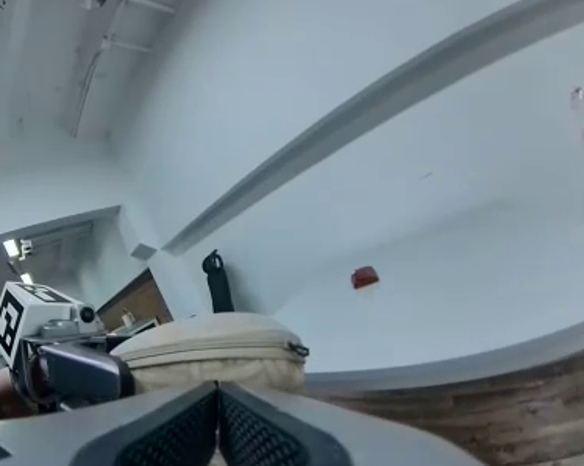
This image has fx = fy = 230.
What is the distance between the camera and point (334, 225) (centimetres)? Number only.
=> 140.7
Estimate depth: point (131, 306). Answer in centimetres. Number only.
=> 290.9
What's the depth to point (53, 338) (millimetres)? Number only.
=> 123
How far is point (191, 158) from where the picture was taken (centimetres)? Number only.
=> 159.0
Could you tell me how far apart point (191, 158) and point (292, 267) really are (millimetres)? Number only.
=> 1067
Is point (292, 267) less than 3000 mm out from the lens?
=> yes
